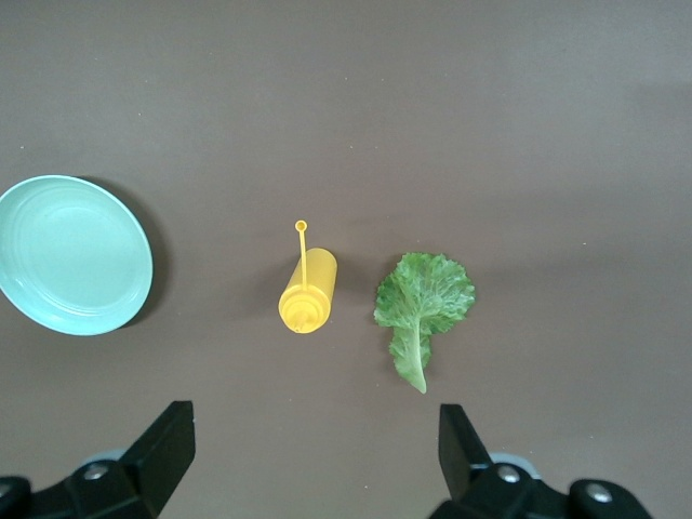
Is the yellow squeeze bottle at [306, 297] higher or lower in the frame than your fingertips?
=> higher
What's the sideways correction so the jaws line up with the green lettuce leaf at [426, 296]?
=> 10.8 cm to the right
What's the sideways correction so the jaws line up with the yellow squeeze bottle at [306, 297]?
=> 2.5 cm to the left
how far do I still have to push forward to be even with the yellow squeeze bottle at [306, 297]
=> 21.0 cm
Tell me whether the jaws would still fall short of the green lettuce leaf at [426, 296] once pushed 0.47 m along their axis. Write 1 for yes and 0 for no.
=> 0
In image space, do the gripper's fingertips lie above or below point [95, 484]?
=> above
